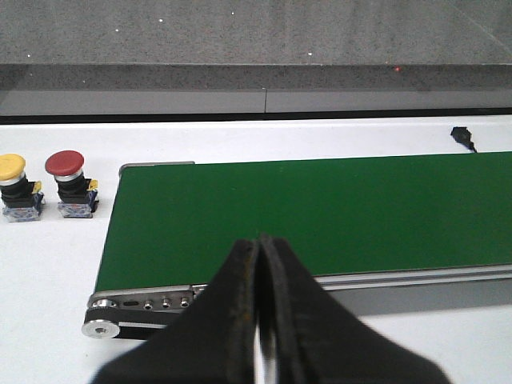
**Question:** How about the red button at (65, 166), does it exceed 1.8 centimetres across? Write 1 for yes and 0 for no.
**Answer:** 1

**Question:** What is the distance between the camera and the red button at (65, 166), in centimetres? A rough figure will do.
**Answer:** The distance from the camera to the red button at (65, 166) is 41 centimetres.

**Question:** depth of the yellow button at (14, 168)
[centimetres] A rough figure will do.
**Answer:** Relative to the camera, the yellow button at (14, 168) sits at a depth of 41 centimetres.

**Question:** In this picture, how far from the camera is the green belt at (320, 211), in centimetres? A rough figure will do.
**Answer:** From the lens, the green belt at (320, 211) is about 38 centimetres away.

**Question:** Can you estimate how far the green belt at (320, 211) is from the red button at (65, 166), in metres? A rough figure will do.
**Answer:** The segment joining the red button at (65, 166) and the green belt at (320, 211) has a length of 0.27 metres.

